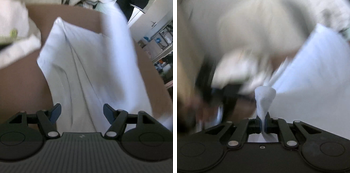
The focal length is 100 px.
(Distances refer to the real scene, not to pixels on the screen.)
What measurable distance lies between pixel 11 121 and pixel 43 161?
5.6 cm

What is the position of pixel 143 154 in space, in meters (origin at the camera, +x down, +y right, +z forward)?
(0.039, 0.034, 0.041)

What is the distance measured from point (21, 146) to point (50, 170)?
0.081 ft

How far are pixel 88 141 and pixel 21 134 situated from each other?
0.046 metres

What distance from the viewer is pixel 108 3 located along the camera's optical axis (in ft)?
2.799

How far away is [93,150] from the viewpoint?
0.156ft

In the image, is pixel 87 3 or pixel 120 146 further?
pixel 87 3

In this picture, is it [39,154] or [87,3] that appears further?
[87,3]

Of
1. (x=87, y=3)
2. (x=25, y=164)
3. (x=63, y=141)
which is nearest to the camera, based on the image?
(x=25, y=164)

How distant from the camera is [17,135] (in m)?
0.051

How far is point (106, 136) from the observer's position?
0.061 metres

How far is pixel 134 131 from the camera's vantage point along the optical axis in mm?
62

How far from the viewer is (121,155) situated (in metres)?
0.043

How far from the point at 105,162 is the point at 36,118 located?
0.076m

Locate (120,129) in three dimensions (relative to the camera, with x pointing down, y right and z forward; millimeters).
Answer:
(33, 27, 70)

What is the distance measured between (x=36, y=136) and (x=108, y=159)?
4.7 centimetres

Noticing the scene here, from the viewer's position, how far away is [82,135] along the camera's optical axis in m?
0.060

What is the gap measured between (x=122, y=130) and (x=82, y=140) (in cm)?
3.7

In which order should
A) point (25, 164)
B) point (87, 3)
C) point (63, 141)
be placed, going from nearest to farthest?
point (25, 164)
point (63, 141)
point (87, 3)

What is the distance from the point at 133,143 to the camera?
0.166 ft

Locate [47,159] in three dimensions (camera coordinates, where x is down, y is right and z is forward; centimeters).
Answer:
(3.8, -1.9, 3.8)

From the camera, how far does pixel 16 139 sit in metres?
0.047
